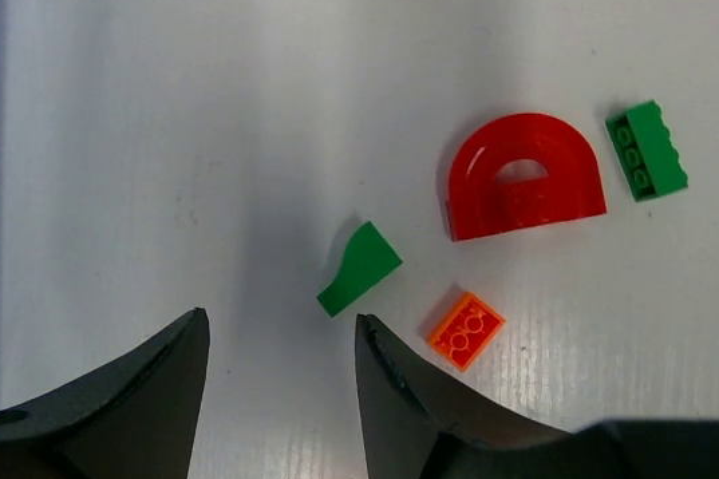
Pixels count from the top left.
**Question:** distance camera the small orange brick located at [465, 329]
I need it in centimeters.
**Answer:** 18.6 centimeters

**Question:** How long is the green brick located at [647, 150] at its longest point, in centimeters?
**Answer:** 3.1 centimeters

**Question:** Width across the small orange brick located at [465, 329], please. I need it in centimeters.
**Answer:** 1.8 centimeters

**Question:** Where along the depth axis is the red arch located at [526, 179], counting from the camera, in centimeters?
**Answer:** 18.2 centimeters

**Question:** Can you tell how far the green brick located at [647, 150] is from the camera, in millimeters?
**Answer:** 173 millimeters

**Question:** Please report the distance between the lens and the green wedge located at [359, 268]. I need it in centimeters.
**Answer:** 18.4 centimeters

